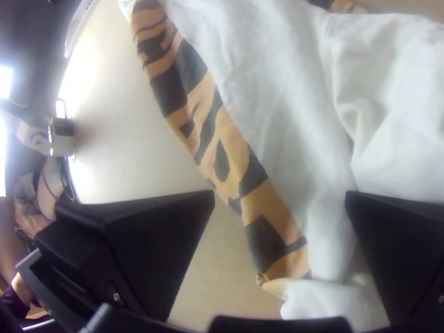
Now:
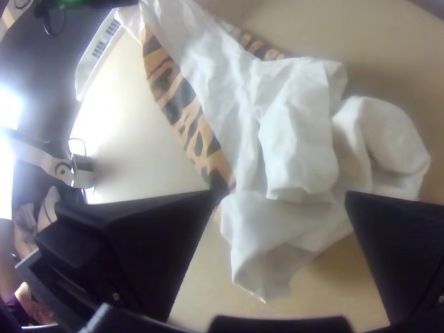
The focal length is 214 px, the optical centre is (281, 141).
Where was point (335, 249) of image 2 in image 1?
hidden
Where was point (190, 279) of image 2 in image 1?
hidden
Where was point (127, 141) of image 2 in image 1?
[107, 98]
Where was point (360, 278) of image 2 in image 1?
hidden
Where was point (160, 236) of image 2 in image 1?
on the gripper
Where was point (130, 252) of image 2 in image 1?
on the gripper
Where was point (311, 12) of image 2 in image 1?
out of view
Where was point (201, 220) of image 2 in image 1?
on the gripper
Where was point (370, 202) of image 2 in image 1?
on the gripper
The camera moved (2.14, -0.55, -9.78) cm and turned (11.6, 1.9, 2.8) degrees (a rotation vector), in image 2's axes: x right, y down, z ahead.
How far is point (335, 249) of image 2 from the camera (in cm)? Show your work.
Same point in image 1: hidden, so can't triangulate
Estimated depth ≈ 22.4 cm
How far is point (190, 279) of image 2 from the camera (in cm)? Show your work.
Same point in image 1: hidden, so can't triangulate
Estimated depth ≈ 26.0 cm
